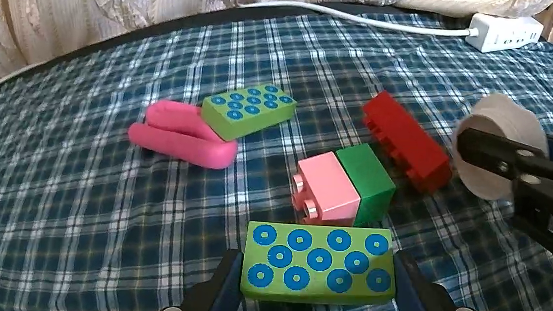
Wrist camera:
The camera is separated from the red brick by 16.3 cm.
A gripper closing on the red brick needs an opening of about 2.6 cm.
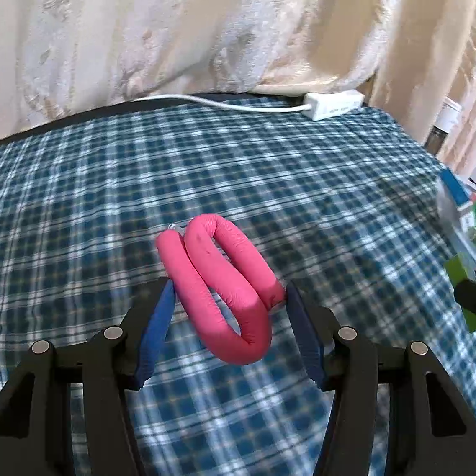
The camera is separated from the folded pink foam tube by 11.1 cm.
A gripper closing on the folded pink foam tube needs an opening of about 4.5 cm.
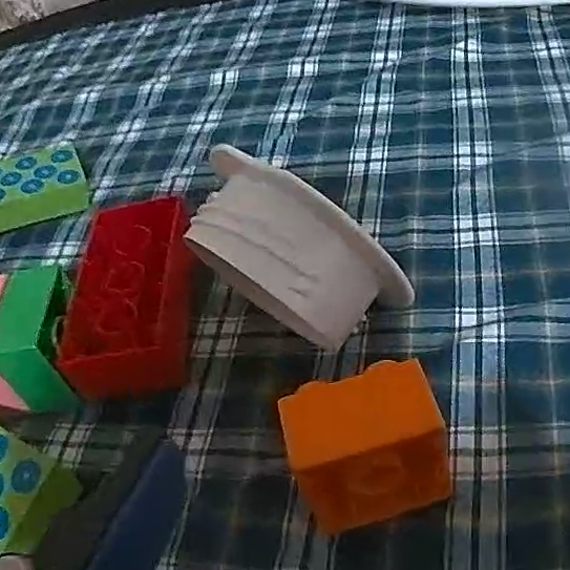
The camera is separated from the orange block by 12.4 cm.
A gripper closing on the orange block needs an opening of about 3.2 cm.
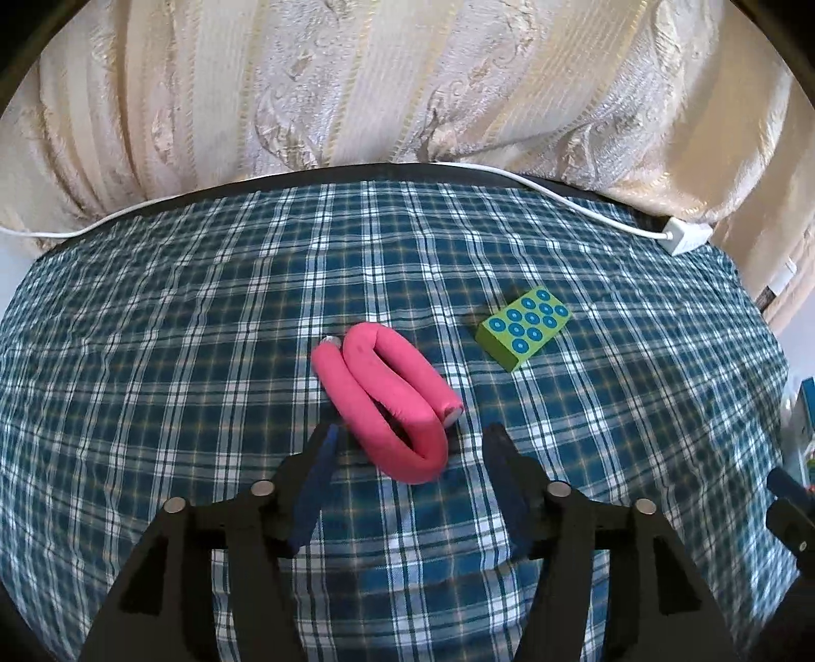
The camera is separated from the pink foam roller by 12.8 cm.
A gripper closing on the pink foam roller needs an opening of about 4.6 cm.
